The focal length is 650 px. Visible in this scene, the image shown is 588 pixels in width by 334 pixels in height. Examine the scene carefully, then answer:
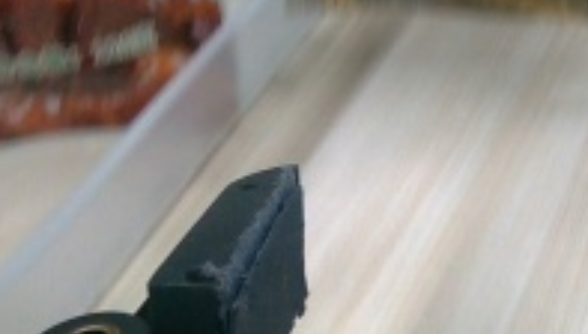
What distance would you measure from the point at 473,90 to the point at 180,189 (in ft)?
0.363

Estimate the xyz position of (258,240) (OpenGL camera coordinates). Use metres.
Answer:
(-0.004, -0.009, -0.083)

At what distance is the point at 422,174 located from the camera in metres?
0.214

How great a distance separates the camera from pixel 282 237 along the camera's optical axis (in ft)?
0.299

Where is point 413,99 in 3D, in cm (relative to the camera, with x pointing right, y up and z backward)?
(4.4, 2.5, -23.6)

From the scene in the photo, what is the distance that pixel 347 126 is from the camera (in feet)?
0.749

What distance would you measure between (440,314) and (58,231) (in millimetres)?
101

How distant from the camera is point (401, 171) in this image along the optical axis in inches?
8.48

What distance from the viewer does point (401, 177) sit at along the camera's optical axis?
214 millimetres

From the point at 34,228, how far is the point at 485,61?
6.51 inches

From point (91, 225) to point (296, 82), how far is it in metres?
0.104

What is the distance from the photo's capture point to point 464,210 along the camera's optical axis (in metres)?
0.205

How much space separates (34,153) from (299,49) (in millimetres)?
97

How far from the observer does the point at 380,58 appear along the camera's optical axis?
250 mm

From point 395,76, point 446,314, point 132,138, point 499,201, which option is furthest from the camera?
point 395,76

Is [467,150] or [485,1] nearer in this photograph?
[485,1]

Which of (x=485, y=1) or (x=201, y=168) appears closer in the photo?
(x=485, y=1)

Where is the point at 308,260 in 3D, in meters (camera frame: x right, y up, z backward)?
(0.005, -0.028, -0.196)

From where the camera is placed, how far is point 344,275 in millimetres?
193

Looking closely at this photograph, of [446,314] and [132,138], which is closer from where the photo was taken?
[132,138]

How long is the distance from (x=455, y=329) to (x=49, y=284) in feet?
0.340

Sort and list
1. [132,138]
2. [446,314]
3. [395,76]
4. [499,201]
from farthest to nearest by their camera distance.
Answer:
[395,76] > [499,201] > [446,314] > [132,138]

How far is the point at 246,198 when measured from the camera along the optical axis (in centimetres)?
9.3
